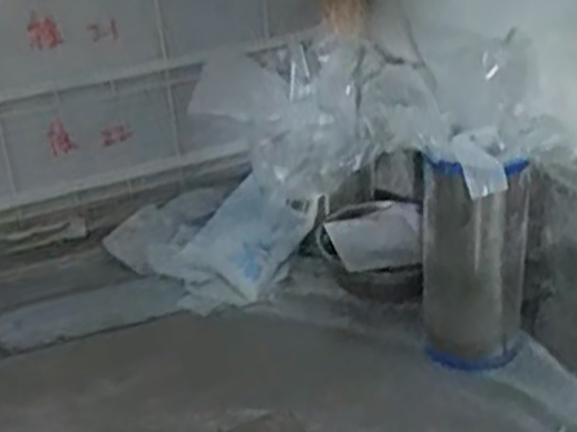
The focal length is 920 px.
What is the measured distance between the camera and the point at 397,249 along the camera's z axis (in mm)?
950

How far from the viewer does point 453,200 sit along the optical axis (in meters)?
0.771

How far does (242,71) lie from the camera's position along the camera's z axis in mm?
991

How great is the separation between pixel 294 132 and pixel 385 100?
5.22 inches

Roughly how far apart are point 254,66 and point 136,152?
0.517 ft

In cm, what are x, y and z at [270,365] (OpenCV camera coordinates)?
(-1.6, 13.4, 83.0)

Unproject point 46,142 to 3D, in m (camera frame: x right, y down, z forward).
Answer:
(-0.245, -0.075, 0.941)

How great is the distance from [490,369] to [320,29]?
39.5 cm

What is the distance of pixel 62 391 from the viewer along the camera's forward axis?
0.810 metres

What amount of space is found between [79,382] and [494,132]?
1.380 feet

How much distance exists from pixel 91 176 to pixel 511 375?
1.561ft

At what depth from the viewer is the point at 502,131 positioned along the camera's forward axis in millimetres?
753

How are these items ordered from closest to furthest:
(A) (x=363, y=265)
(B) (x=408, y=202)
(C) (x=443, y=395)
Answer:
(C) (x=443, y=395)
(A) (x=363, y=265)
(B) (x=408, y=202)

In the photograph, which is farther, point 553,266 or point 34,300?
point 34,300

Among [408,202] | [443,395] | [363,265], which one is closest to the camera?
[443,395]

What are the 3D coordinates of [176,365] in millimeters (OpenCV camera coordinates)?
(-103, 137, 848)

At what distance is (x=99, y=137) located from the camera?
0.961 m

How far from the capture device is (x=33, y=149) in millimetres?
937

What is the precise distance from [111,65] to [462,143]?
0.367 metres

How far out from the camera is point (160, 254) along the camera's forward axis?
3.362 feet

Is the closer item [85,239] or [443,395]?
[443,395]

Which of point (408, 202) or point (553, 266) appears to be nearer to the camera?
point (553, 266)

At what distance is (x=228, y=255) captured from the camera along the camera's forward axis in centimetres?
95.9
